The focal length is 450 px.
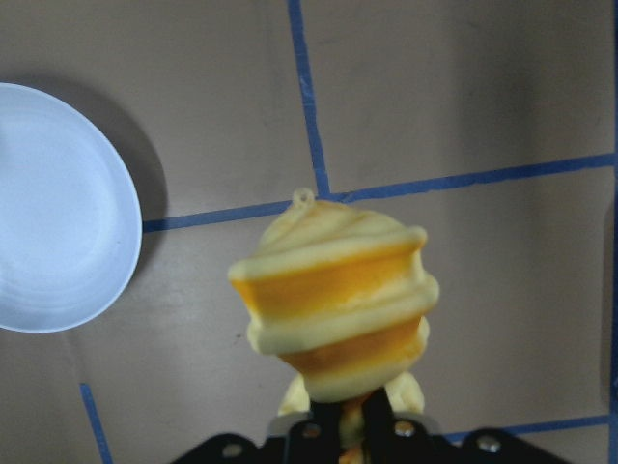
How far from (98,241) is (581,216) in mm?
401

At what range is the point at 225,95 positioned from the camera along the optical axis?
13.71 inches

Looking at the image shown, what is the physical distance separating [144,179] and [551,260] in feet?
1.132

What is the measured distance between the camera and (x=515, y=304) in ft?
1.271

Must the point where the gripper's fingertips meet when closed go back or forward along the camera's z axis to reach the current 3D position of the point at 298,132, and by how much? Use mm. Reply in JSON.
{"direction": "forward", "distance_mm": 194}

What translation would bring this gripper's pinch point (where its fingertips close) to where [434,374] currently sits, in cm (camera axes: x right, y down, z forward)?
(9.9, 7.1, 24.6)

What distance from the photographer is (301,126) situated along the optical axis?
0.353m

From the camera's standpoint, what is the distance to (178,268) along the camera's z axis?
386 mm

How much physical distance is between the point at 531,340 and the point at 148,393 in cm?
35.1

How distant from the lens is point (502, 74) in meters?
0.341

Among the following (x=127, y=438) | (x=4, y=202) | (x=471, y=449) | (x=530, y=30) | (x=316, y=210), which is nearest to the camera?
(x=471, y=449)

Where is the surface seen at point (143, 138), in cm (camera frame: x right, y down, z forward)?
(-13.4, -7.4, 35.8)

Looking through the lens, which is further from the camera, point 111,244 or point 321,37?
point 111,244

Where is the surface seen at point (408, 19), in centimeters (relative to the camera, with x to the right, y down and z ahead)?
(7.2, -15.7, 33.2)

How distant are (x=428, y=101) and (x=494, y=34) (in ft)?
0.221

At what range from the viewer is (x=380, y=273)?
0.116 metres

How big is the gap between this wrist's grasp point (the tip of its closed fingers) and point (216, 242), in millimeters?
242

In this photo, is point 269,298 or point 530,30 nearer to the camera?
point 269,298

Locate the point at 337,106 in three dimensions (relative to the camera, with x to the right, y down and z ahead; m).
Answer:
(0.021, -0.097, 0.349)

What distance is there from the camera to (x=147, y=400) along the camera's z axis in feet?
1.374

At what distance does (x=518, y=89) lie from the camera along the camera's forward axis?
343 millimetres

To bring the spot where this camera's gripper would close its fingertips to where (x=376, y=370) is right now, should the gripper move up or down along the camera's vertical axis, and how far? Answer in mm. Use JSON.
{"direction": "up", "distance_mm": 21}

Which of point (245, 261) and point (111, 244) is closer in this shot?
point (245, 261)

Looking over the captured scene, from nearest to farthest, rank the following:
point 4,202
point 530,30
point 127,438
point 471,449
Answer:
1. point 471,449
2. point 530,30
3. point 4,202
4. point 127,438

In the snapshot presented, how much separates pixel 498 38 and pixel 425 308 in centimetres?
29.3

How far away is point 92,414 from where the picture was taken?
16.67 inches

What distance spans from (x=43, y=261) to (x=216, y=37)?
0.237 metres
